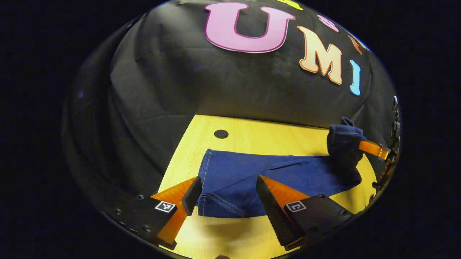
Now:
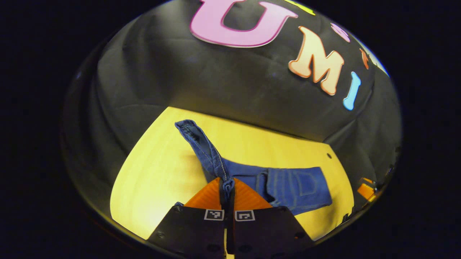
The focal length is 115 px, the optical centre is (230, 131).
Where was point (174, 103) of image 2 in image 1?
[201, 111]
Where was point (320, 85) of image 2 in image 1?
[328, 77]
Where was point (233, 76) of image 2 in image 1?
[255, 80]
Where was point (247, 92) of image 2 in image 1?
[269, 92]
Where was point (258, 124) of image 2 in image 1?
[282, 120]
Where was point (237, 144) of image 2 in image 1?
[269, 140]
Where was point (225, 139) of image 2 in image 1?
[257, 137]
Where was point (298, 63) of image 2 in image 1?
[307, 60]
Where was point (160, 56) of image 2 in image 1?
[181, 67]
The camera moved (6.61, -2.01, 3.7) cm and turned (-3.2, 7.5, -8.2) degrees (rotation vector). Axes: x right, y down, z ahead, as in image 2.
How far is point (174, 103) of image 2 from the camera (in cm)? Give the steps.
Same point in image 1: (201, 111)
Lens distortion: too large to triangulate
Estimated depth ≈ 44.6 cm
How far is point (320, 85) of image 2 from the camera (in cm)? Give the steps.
Same point in image 1: (328, 77)
Lens distortion: too large to triangulate
Estimated depth ≈ 32.9 cm
